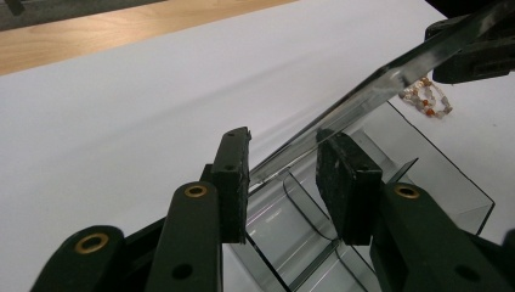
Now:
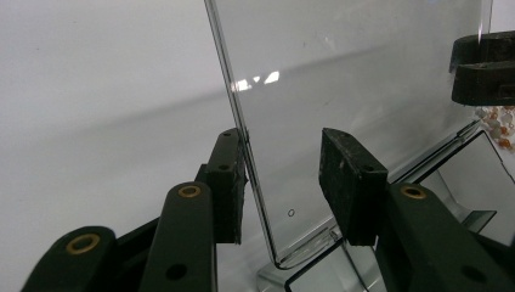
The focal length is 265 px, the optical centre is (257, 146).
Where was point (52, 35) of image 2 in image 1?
[58, 100]
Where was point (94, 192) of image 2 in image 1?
[97, 194]
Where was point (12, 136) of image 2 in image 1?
[39, 167]
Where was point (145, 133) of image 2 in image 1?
[129, 150]
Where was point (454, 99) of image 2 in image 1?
moved
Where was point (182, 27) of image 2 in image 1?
[147, 78]
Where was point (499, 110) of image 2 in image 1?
[420, 88]
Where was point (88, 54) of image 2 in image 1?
[83, 107]
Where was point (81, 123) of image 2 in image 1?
[84, 151]
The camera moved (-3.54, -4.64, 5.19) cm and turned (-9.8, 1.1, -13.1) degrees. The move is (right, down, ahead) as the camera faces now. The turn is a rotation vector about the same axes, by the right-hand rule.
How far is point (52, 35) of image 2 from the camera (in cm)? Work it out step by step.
In image 1: (58, 100)
Lens distortion: small
Without the rotation = (58, 100) rotated by (9.8, -1.1, 13.1) degrees = (59, 2)
Disparity in y = 2 - 35 = -33 px
Pixels from centre = 2 - 146 = -144 px
Depth = (focal length * move down - pixels from centre * move ahead) / disparity = (265 * (-4.64) - (-144) * 5.19) / (-33) = (-1229.6 - (-747.36)) / (-33) = -482.24 / (-33) = 14.6 cm
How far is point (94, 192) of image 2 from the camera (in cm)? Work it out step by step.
In image 1: (97, 194)
Lens distortion: small
Without the rotation = (97, 194) rotated by (9.8, -1.1, 13.1) degrees = (89, 111)
Disparity in y = 111 - 192 = -81 px
Pixels from centre = 111 - 146 = -35 px
Depth = (focal length * move down - pixels from centre * move ahead) / disparity = (265 * (-4.64) - (-35) * 5.19) / (-81) = (-1229.6 - (-181.65)) / (-81) = -1047.95 / (-81) = 12.9 cm
